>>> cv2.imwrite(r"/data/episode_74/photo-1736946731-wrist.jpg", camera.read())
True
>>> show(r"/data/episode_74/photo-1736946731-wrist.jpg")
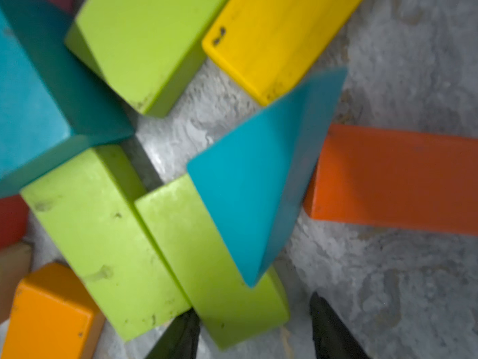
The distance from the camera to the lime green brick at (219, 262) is 8.0 cm.
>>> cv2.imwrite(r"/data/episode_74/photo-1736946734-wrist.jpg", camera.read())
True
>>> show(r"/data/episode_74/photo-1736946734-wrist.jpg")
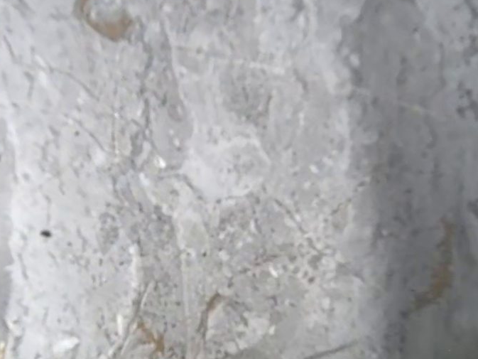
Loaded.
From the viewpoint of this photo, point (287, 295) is 9.4 cm away.
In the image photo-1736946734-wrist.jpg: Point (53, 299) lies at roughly 8.5 cm from the camera.
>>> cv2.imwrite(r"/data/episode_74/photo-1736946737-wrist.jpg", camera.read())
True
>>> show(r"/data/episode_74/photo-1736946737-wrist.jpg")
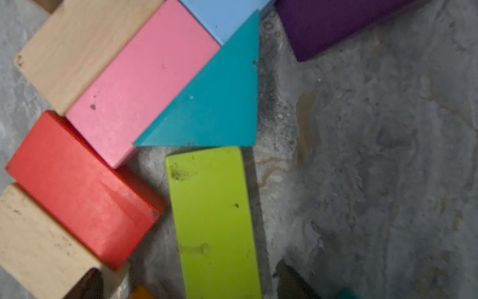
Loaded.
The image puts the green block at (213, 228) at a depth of 9.4 cm.
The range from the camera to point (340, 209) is 11.5 cm.
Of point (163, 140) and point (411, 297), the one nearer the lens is point (163, 140).
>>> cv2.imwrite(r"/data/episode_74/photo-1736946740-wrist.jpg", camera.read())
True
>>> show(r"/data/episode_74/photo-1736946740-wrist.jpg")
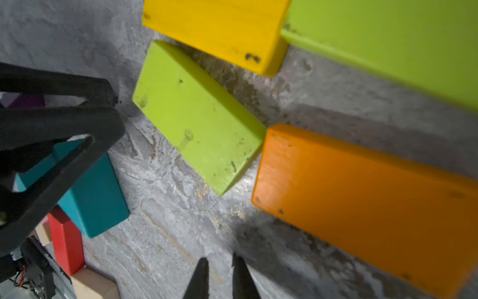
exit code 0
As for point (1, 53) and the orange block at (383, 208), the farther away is point (1, 53).
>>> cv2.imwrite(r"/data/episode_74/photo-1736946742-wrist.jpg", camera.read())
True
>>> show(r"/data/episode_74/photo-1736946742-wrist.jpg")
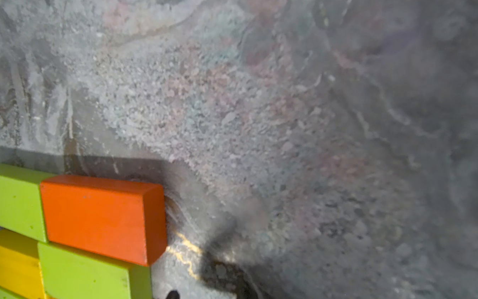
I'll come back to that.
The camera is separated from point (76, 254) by 9.7 cm.
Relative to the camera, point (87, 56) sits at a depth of 10.0 cm.
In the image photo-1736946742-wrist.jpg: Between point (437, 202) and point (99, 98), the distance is 12.6 cm.
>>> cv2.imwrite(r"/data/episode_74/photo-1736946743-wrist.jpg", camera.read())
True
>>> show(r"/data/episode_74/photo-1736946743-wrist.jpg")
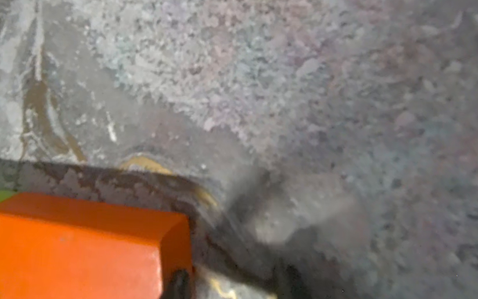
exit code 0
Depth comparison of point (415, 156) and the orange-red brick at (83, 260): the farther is the orange-red brick at (83, 260).
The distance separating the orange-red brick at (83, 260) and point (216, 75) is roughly 5.5 cm.
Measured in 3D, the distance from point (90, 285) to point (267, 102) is 6.2 cm.
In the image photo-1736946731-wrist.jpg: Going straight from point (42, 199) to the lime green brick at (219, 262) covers 6.0 cm.
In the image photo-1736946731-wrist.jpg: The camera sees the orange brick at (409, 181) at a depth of 6.9 cm.
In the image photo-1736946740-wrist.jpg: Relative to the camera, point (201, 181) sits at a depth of 10.4 cm.
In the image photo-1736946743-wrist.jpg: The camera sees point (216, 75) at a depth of 9.4 cm.
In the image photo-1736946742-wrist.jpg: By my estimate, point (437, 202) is 7.5 cm from the camera.
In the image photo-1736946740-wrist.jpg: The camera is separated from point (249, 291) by 7.2 cm.
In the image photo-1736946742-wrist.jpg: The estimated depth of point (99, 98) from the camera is 10.1 cm.
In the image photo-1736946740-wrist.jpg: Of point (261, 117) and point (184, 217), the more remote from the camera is point (184, 217).
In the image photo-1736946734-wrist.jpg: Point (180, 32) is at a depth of 9.1 cm.
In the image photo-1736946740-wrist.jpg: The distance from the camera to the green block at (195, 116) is 7.9 cm.
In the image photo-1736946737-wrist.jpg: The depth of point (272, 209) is 11.1 cm.
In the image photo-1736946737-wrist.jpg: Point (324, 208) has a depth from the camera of 11.4 cm.
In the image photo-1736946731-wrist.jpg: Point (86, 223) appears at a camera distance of 7.9 cm.
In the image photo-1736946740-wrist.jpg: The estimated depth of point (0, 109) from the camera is 6.8 cm.
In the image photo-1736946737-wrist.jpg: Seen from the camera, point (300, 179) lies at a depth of 11.2 cm.
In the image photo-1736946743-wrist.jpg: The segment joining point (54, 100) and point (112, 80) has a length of 2.2 cm.
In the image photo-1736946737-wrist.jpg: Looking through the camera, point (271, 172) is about 11.0 cm away.
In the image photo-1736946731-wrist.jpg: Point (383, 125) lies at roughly 7.9 cm from the camera.
